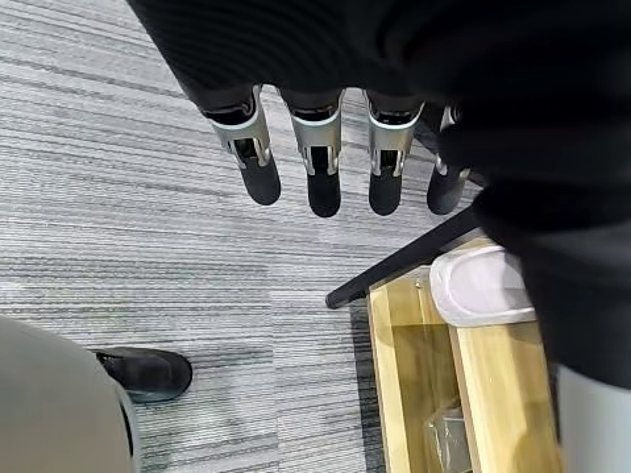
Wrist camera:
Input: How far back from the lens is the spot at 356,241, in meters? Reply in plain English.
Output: From where the picture was taken, the spot at 356,241 is about 0.769 meters away.
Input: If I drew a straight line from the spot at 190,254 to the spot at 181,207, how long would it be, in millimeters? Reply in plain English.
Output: The actual distance between the spot at 190,254 and the spot at 181,207 is close to 77 millimeters.
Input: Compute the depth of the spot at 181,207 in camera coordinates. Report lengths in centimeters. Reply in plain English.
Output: The spot at 181,207 sits 66.2 centimeters from the camera.
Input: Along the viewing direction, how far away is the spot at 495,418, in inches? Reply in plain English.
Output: The spot at 495,418 lies at roughly 15.6 inches from the camera.
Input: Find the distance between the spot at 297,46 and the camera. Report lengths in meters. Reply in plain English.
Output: In camera coordinates, the spot at 297,46 has a depth of 0.083 meters.
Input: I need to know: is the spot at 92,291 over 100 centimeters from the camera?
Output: No
